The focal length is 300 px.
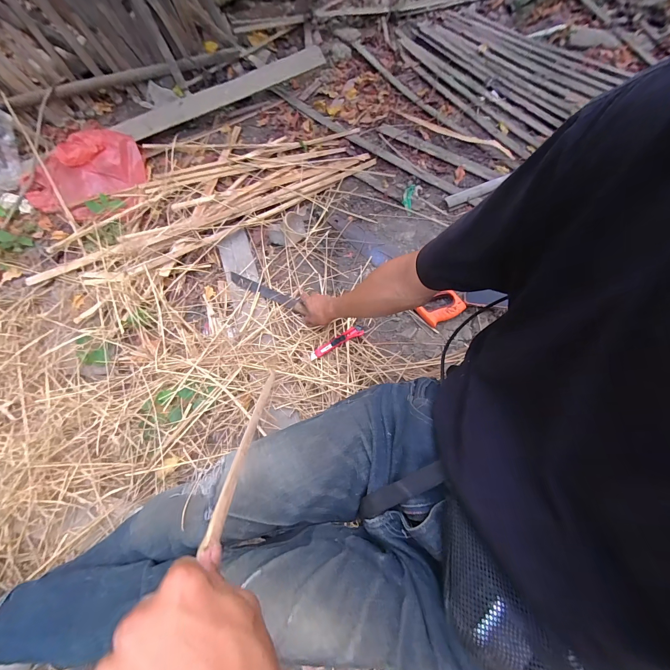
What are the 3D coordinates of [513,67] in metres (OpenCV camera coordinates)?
(0.697, -1.042, 1.182)

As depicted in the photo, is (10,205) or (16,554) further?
(10,205)

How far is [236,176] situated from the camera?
1.03 meters

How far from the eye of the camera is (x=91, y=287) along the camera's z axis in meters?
0.88

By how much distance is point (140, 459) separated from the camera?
69.2 cm

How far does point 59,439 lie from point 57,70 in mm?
1227

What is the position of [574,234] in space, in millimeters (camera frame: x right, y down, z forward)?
(199, -83, 248)

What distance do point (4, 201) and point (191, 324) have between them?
81.6cm

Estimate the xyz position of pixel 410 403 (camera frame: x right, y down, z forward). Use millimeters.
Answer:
(111, 101, 435)

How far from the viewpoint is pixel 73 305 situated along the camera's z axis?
862mm

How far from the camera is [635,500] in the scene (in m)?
0.21

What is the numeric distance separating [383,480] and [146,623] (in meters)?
0.29

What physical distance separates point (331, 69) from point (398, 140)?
0.49 meters

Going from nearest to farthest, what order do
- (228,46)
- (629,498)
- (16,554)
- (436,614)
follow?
1. (629,498)
2. (436,614)
3. (16,554)
4. (228,46)

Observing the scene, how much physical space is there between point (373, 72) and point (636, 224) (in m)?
1.43

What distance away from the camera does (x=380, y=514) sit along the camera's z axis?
38.5 centimetres

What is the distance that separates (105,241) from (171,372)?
51.6 cm

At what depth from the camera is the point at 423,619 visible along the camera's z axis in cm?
32.8

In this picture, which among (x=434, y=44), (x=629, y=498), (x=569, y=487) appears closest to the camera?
(x=629, y=498)

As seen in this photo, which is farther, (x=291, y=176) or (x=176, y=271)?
(x=291, y=176)

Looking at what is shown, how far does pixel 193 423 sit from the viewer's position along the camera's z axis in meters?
0.74

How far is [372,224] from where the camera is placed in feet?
3.11

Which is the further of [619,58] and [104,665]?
[619,58]
